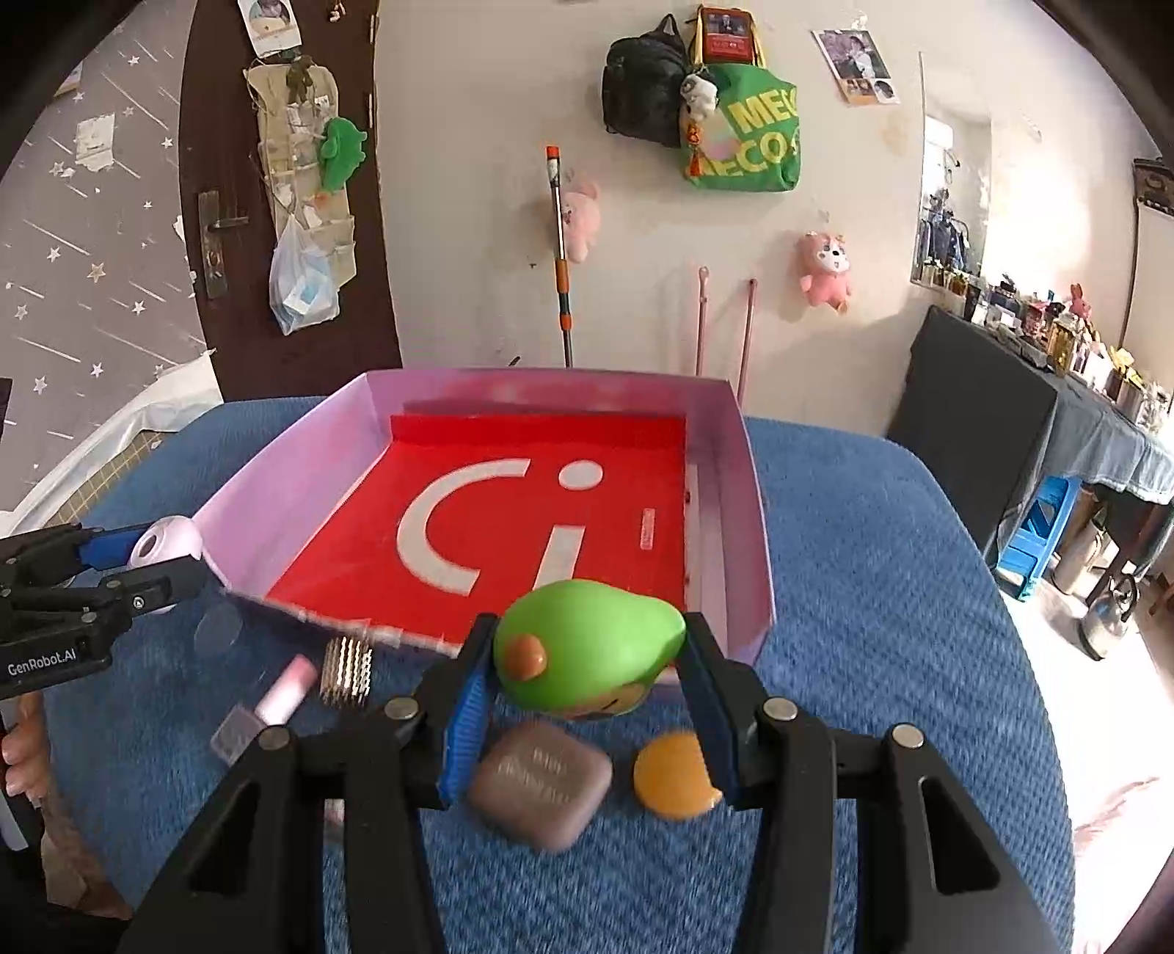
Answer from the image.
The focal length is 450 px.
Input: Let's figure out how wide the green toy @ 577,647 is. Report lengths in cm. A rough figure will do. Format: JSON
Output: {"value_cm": 4}
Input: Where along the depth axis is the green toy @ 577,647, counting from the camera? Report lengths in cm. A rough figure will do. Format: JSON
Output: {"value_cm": 9}
